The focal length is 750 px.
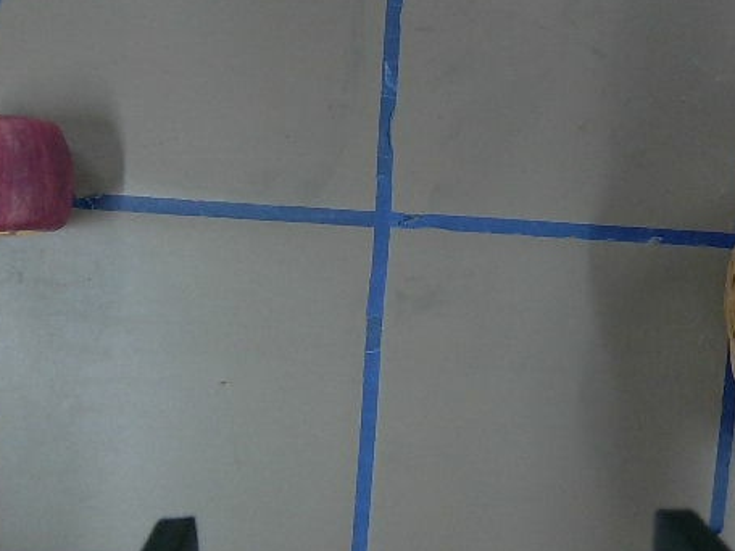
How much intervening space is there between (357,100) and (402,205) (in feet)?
0.233

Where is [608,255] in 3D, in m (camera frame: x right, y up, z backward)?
(0.155, 0.013, -0.483)

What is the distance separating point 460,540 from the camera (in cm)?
49.4

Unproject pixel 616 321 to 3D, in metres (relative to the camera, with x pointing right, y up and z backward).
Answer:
(0.161, -0.030, -0.487)

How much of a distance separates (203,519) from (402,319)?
0.591 ft

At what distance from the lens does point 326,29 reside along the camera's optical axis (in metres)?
0.461

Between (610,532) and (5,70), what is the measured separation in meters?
0.484

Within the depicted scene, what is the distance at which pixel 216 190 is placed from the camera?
46.6 centimetres

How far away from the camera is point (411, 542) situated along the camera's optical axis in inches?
19.36

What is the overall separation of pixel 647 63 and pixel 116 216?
347mm

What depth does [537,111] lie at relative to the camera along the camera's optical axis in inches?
18.62

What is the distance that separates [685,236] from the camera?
0.485 meters

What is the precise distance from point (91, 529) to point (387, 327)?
0.747ft

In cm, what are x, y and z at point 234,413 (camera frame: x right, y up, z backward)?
(-8.4, -8.8, -47.8)

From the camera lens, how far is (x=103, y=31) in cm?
45.4

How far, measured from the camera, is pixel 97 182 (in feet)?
1.513

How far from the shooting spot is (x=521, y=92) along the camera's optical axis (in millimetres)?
471

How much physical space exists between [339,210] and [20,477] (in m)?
0.262
